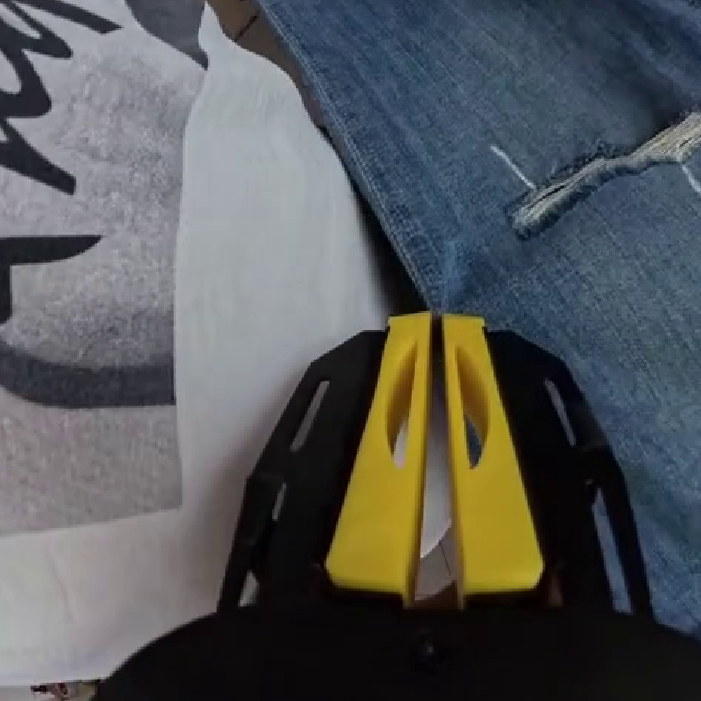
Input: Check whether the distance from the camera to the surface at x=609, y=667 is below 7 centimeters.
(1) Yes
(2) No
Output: (1) Yes
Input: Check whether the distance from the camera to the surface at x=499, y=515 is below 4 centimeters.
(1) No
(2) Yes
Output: (1) No
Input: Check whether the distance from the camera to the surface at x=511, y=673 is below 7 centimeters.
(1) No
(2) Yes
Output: (2) Yes
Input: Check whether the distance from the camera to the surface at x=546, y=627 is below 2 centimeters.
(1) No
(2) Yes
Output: (1) No
